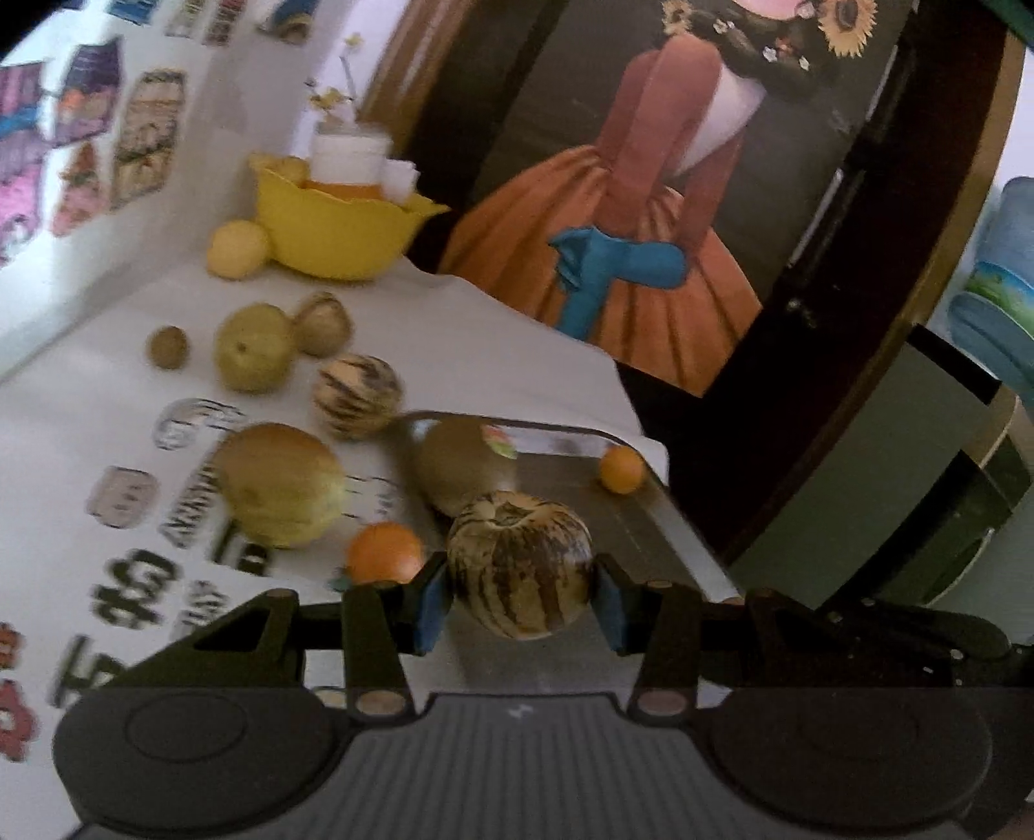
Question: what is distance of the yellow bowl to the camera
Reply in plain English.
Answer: The range from the camera to the yellow bowl is 37.4 cm.

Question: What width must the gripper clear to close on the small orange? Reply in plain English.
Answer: In reality, the small orange is 3.4 cm wide.

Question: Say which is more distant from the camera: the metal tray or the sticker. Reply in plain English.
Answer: In terms of distance to the camera, between the metal tray and the sticker the larger belongs to the metal tray.

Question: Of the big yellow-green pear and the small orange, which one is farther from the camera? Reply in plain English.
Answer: Measured from the camera, the farther of the small orange and the big yellow-green pear is the small orange.

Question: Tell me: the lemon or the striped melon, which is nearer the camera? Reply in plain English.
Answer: Of the lemon and the striped melon, the shallower in depth is the striped melon.

